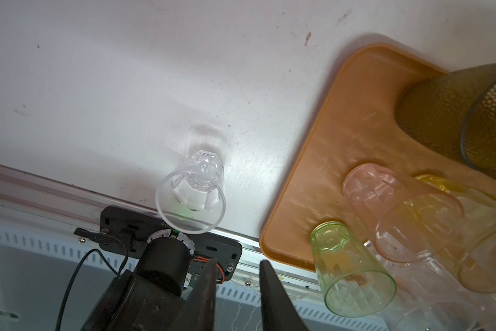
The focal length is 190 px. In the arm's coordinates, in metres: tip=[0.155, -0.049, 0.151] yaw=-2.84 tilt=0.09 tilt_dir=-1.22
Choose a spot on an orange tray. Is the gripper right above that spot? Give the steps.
Orange tray: at (354, 136)
Where the gripper would land: (235, 163)
Error right in the picture ~ 0.134 m
Error up in the picture ~ 0.034 m
Picture right, in the arm's axes = (cos(yaw), sin(yaw)) = (cos(-2.84), sin(-2.84)) = (-0.955, -0.297)
Picture up, in the arm's axes = (-sin(yaw), cos(yaw)) = (0.297, -0.955)
Move = error right * picture right + error up * picture up = 0.134 * (-0.955, -0.297) + 0.034 * (0.297, -0.955) = (-0.118, -0.072) m
New position = tip + move = (0.155, -0.049) + (-0.118, -0.072) = (0.037, -0.121) m
Length of the move = sqrt((-0.118)**2 + (-0.072)**2) = 0.138 m
Lined up (within 0.02 m)? 0.138 >= 0.02, so no
